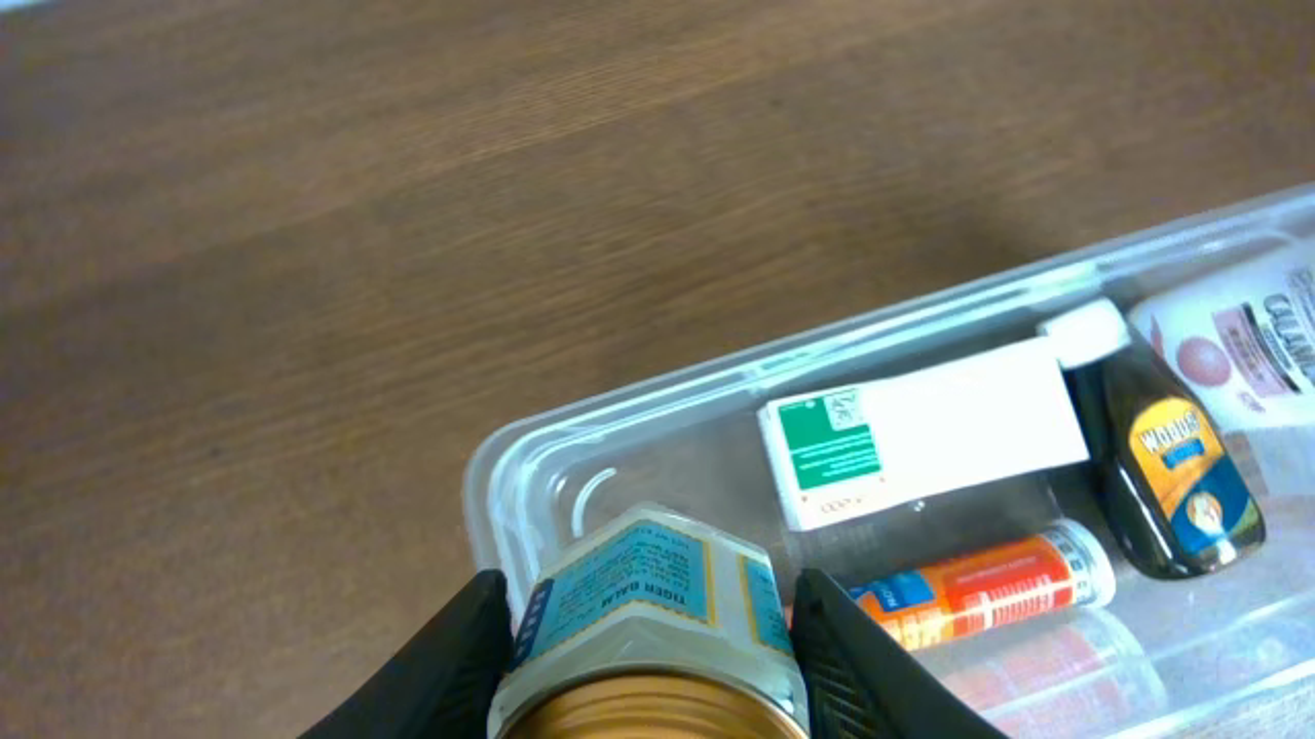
What's the real length of the dark bottle, longest dimension? Give it in cm. Return JSON.
=> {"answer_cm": 11.2}
distance camera the dark bottle
Give it in cm. Return JSON.
=> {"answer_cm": 25.4}
